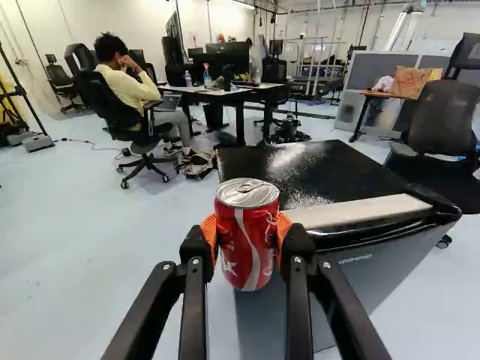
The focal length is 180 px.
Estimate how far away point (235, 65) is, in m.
2.02
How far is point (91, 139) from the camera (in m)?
2.96
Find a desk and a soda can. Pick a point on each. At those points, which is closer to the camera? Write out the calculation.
Desk: pixel (218, 94), depth ~ 173.4 cm
Soda can: pixel (245, 248), depth ~ 15.9 cm
Compare the depths: 15.9 < 173.4
Closer to the camera: soda can
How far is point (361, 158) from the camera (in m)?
0.55
